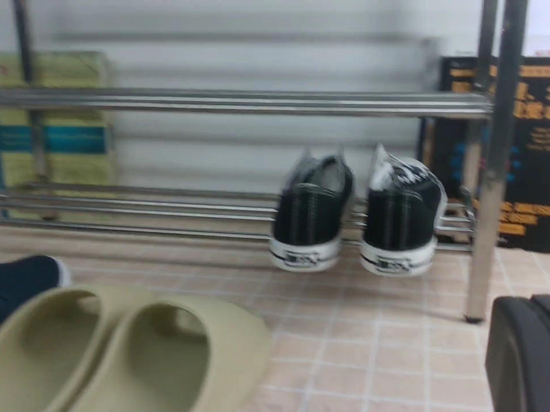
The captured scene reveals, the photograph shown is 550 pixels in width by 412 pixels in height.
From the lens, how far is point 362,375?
0.456 m

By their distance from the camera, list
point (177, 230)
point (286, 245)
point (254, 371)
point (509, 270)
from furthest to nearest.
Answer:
point (177, 230)
point (509, 270)
point (286, 245)
point (254, 371)

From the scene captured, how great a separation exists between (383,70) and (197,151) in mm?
342

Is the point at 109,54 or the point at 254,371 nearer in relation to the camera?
the point at 254,371

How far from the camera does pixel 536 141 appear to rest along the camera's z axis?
66.6 cm

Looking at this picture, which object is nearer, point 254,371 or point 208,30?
point 254,371

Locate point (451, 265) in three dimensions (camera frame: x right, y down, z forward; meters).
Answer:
(0.232, 0.078, 0.668)

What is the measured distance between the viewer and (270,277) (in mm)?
660

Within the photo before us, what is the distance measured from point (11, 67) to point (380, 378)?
2.644ft

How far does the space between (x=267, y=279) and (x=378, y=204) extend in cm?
21.4

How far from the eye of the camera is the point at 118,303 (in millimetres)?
443

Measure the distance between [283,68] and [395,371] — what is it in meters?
0.538

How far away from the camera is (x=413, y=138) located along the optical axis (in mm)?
796

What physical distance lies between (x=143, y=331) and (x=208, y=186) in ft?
1.701

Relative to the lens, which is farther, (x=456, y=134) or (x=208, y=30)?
(x=208, y=30)

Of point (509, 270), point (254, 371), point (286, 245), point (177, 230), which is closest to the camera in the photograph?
point (254, 371)

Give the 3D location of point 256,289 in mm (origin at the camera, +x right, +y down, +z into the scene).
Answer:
(-22, 102, 630)

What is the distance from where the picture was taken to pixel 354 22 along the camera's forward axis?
0.790m

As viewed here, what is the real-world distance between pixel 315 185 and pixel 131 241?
37.8 cm

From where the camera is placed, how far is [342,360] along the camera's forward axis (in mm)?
481

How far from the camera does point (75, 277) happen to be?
69.2cm

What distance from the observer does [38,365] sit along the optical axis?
444 mm

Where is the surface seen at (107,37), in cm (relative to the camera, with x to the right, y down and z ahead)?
(-27.8, -28.2, 90.5)
